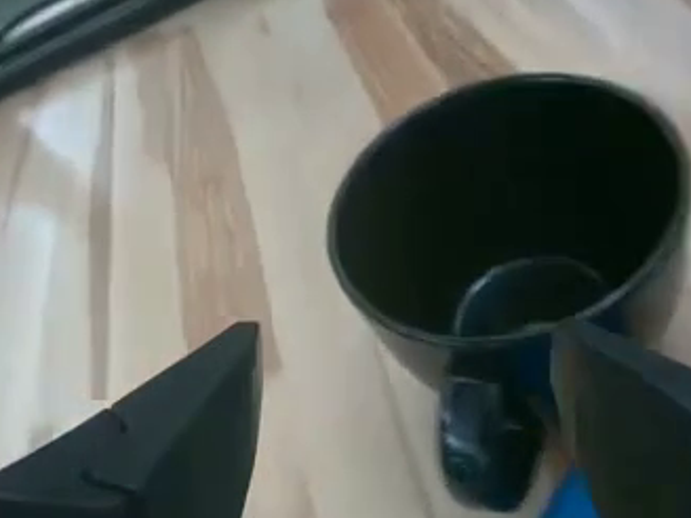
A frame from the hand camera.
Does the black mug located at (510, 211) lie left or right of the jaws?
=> Right.
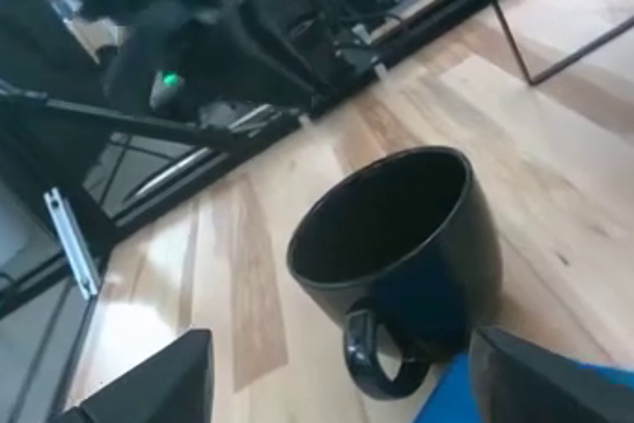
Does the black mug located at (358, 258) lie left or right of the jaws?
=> Right.
